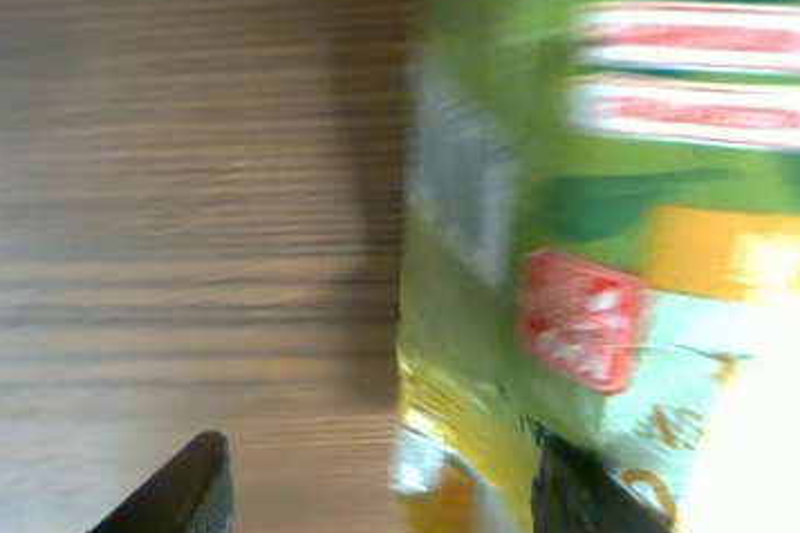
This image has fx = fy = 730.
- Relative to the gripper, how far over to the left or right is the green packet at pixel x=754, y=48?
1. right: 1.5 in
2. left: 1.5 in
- 1
